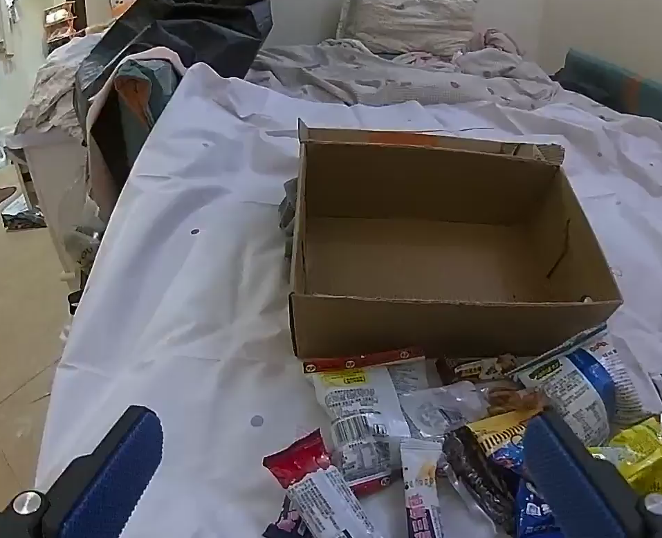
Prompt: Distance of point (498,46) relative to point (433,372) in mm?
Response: Around 1594 millimetres, point to point.

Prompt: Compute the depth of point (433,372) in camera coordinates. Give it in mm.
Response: 346 millimetres.

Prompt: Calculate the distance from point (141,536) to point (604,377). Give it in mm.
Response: Straight line: 357 millimetres.

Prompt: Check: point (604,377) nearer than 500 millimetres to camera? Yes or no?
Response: Yes.

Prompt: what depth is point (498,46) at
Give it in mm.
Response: It's 1453 millimetres away.

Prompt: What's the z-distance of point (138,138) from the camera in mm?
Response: Roughly 616 millimetres.

